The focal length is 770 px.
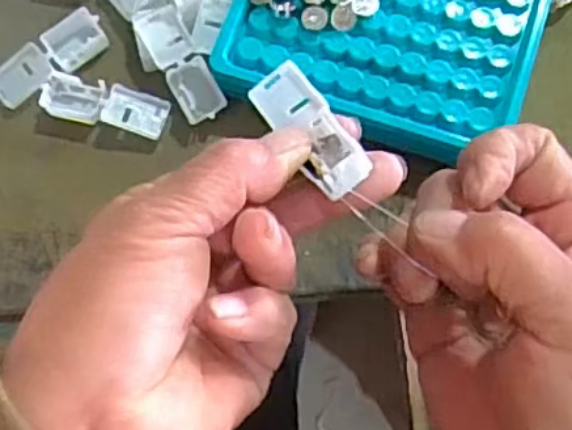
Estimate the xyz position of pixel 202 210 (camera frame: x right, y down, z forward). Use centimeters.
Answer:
(-2.4, -0.1, 21.8)

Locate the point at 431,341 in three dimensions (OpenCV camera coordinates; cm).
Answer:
(5.1, 4.5, 27.2)

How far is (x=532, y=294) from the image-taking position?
0.21m

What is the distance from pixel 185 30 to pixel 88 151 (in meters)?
0.07

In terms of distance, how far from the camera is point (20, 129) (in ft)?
1.12

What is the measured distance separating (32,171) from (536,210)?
0.21 m

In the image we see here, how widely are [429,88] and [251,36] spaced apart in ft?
0.26

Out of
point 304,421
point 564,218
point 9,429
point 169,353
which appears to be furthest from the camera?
point 304,421

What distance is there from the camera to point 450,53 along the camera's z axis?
330mm

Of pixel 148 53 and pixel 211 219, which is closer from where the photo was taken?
pixel 211 219

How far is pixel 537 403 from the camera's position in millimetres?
210

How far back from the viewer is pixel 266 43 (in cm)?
33.3

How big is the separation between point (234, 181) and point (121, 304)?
0.158 feet

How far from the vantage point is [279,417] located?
510mm

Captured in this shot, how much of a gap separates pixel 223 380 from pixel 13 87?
185mm

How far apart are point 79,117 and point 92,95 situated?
0.01 metres

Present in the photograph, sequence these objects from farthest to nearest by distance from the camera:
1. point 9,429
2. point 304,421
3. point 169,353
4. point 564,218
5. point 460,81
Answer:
point 304,421 > point 460,81 > point 564,218 > point 169,353 > point 9,429

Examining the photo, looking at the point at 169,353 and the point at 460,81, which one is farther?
the point at 460,81

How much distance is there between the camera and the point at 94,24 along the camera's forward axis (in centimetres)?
34.5

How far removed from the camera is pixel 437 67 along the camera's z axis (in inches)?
12.95

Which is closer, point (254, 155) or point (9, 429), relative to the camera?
point (9, 429)

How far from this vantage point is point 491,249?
21.6cm

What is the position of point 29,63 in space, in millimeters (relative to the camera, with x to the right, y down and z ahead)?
(-115, -68, 342)
